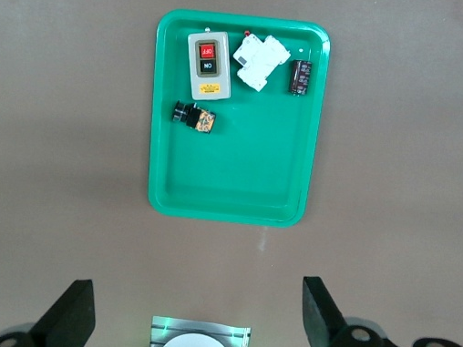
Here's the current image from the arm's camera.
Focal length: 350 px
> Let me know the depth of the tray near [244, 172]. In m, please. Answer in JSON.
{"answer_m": 0.604}
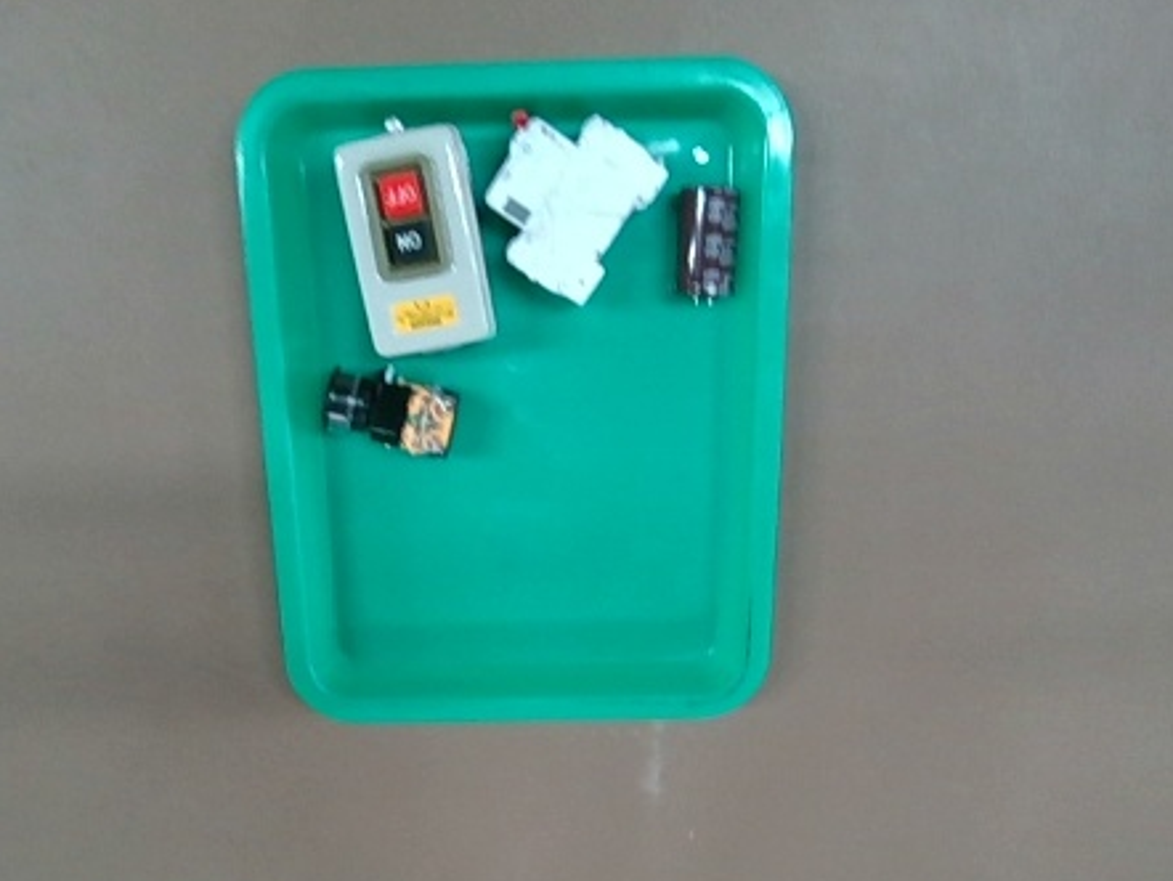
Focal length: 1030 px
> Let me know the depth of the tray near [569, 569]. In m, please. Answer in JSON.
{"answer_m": 0.569}
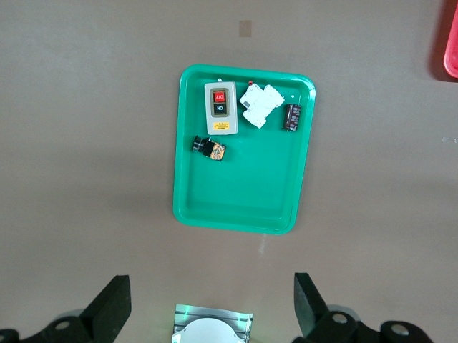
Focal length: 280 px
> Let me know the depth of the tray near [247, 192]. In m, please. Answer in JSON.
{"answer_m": 0.607}
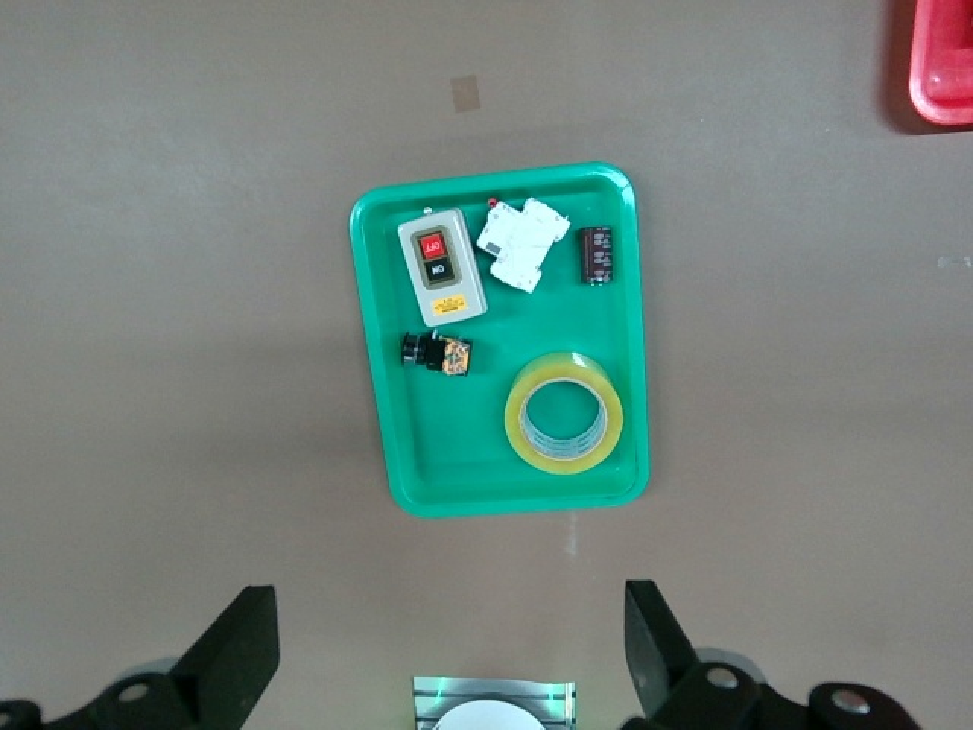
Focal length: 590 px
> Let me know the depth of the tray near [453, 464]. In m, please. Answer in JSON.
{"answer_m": 0.626}
